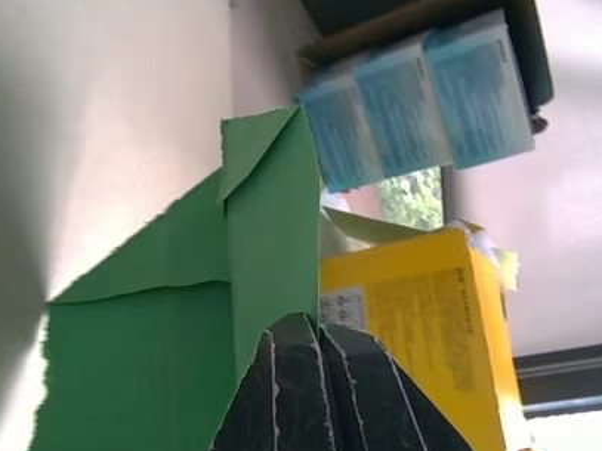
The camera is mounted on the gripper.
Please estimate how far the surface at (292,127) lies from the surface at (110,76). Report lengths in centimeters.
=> 14.1 cm.
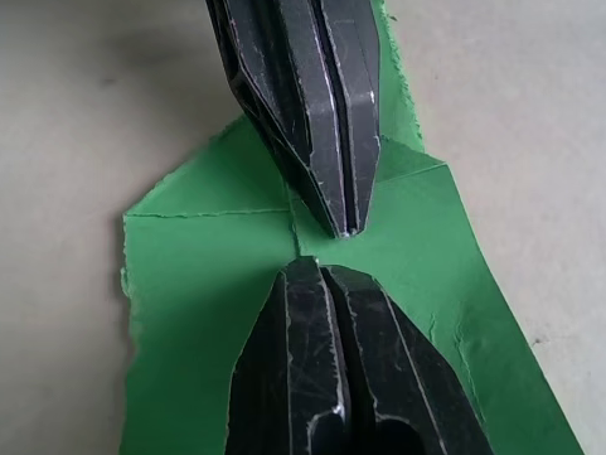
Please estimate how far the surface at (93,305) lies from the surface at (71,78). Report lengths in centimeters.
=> 6.3 cm.
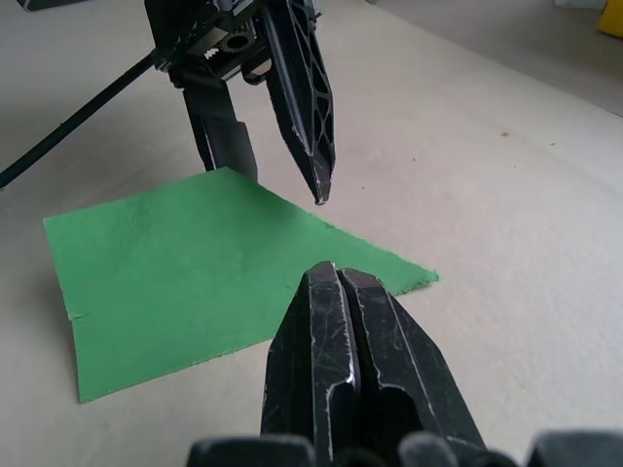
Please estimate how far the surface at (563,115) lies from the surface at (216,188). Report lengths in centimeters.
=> 21.5 cm.
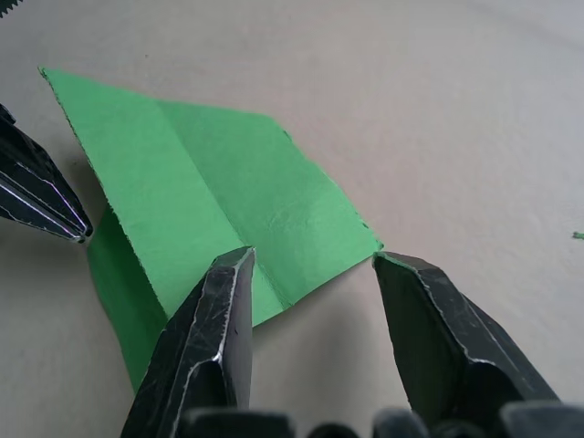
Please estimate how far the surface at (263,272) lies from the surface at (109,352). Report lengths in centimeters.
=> 6.7 cm.
